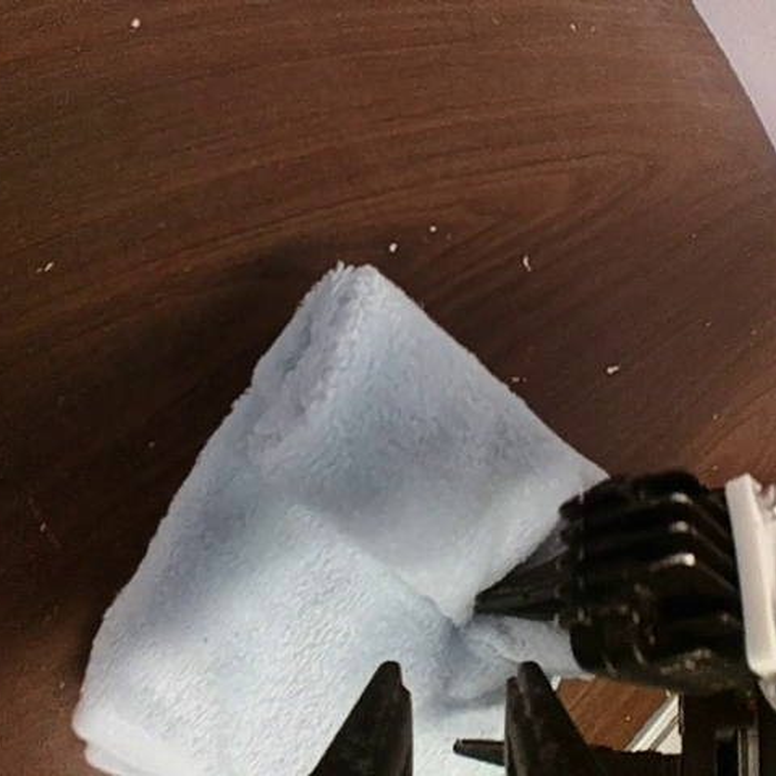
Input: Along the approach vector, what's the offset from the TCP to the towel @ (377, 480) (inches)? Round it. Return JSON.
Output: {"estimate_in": 3}
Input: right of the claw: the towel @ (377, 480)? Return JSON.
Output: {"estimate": false}
